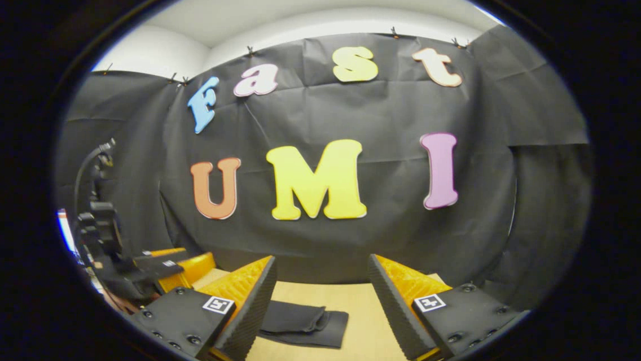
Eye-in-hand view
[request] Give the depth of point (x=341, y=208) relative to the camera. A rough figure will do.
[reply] 607mm
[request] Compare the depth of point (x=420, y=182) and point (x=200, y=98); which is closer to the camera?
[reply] point (x=420, y=182)
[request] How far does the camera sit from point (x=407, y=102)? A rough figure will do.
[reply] 582mm
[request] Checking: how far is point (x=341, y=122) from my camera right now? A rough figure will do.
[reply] 615mm
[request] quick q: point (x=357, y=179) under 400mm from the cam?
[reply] no
